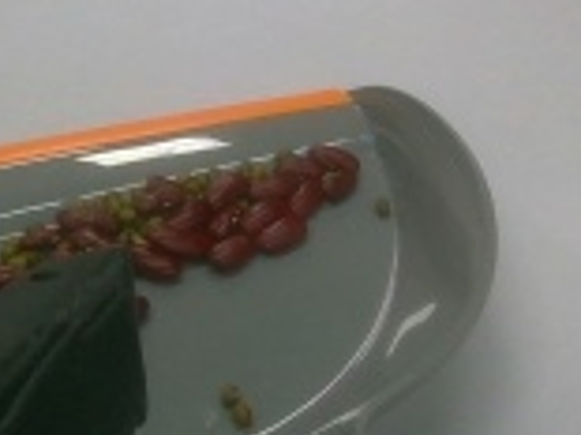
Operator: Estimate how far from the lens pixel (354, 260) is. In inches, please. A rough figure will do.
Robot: 9 inches.
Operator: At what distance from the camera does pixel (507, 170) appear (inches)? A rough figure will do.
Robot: 10 inches.
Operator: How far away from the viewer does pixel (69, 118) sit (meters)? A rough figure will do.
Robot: 0.27 meters.
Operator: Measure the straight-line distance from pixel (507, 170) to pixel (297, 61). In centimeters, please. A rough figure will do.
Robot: 9 centimeters.
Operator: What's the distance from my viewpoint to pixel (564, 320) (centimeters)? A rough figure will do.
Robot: 21 centimeters.
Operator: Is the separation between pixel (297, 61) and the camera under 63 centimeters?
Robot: Yes.
